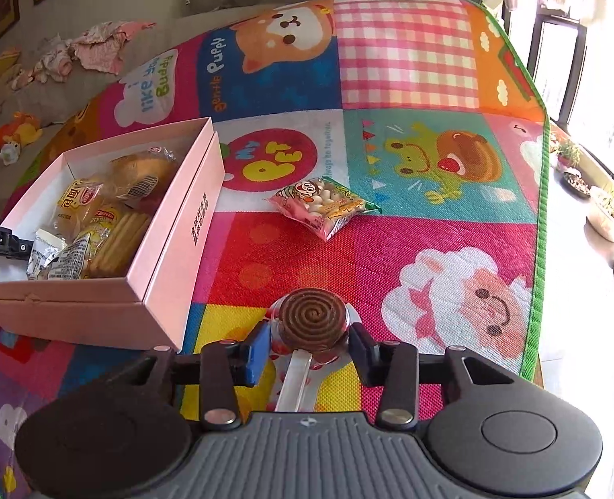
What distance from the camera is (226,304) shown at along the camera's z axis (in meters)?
0.190

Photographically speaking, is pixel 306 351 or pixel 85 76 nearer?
pixel 306 351

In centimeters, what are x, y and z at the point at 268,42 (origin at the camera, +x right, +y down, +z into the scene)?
(-5.3, -28.3, 33.7)

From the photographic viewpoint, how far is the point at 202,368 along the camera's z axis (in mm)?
75

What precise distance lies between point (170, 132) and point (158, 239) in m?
0.158

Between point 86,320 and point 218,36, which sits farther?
point 218,36

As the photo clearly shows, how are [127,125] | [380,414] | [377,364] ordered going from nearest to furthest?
[380,414], [377,364], [127,125]

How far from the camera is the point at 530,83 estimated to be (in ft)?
1.017

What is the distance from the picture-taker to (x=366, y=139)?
0.335 metres

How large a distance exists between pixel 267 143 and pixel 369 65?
0.563ft

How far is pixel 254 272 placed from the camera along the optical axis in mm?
209

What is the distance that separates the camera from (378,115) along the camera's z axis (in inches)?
13.86

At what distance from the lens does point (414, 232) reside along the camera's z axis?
0.767 feet

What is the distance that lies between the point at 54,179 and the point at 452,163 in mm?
444

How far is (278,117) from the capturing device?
0.370 metres

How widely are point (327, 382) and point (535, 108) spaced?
474 mm

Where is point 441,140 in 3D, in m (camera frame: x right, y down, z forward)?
(0.161, -0.133, 0.320)

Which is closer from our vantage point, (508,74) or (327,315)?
(327,315)

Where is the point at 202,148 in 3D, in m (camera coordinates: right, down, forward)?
(-0.084, -0.083, 0.224)

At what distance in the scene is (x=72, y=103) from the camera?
3.086 ft

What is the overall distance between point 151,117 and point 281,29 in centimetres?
23.4

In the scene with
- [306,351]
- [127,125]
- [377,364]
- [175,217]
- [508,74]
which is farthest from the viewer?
[127,125]

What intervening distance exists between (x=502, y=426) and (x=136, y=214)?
26.5cm
